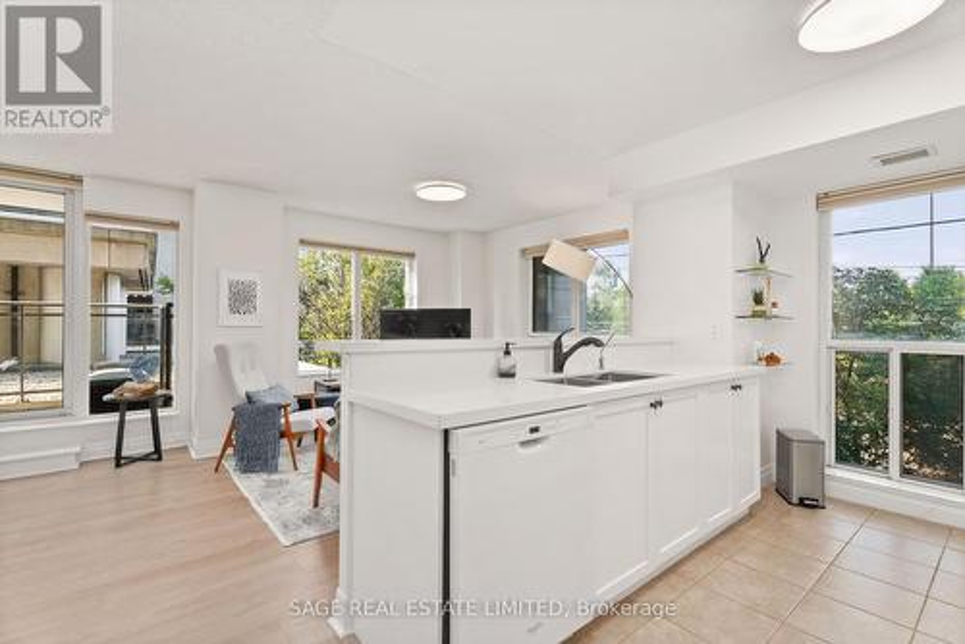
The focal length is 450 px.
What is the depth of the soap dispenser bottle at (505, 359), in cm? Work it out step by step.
Edges: (506, 341), (506, 378)
Real span ≈ 16.9 cm
Span in the image = 378 - 341 = 37 px
Depth = focal length * real span / span in the image = 450 * 16.9 / 37 = 205.5 cm
